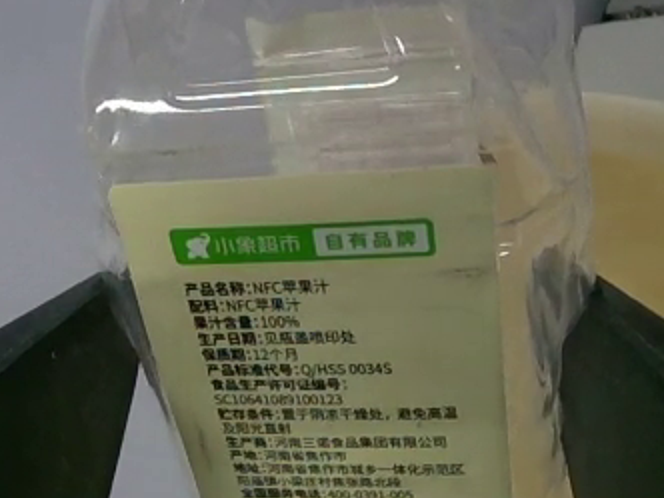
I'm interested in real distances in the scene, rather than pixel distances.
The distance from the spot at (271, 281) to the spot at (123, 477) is 46.6cm.
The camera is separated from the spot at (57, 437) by 11.2cm.
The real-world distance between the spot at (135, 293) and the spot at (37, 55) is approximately 40.3cm.
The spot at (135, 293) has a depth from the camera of 12.5cm.
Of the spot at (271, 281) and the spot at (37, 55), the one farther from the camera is the spot at (37, 55).
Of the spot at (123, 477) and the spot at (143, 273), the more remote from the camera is the spot at (123, 477).
